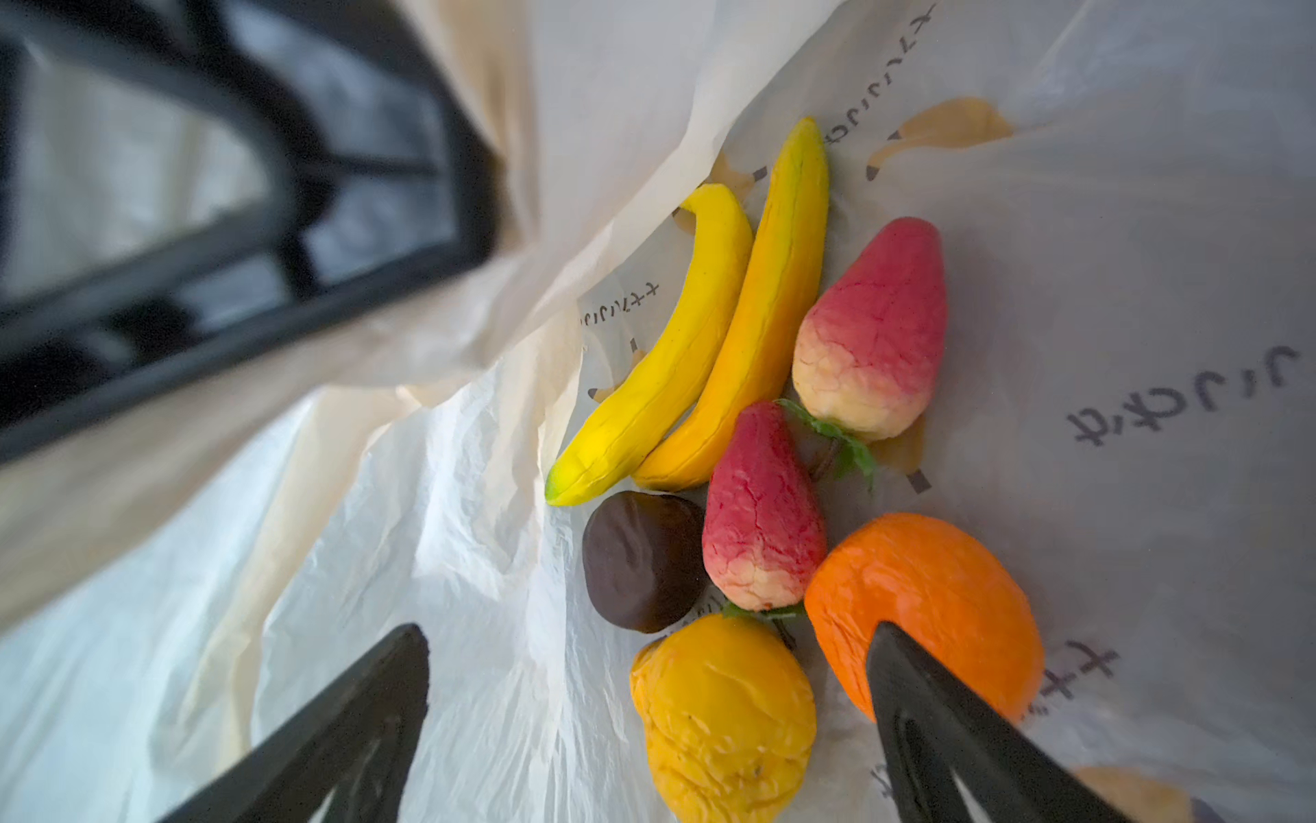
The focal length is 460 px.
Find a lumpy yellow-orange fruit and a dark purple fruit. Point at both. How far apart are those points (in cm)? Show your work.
Lumpy yellow-orange fruit: at (723, 712), depth ≈ 14.8 cm
Dark purple fruit: at (641, 562), depth ≈ 19.6 cm
Difference in the image plane ≈ 4.0 cm
Depth difference = 19.6 − 14.8 = 4.8 cm
Straight-line distance = √(difference in the image plane² + depth difference²) = √(4.0² + 4.8²) = 6.2 cm
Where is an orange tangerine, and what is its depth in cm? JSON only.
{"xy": [925, 605], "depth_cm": 12.2}
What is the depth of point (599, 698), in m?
0.244
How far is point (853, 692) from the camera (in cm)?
13.1
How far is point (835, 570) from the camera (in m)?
0.143
